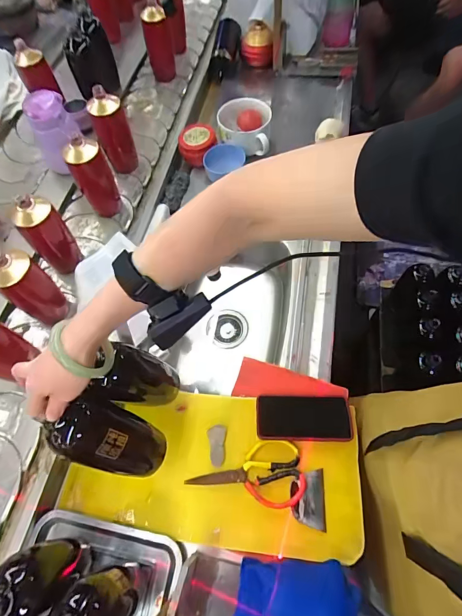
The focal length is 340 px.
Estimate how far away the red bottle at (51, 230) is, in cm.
70.9
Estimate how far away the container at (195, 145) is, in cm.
93.9
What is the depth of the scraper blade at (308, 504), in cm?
56.7
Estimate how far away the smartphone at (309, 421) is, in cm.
61.6
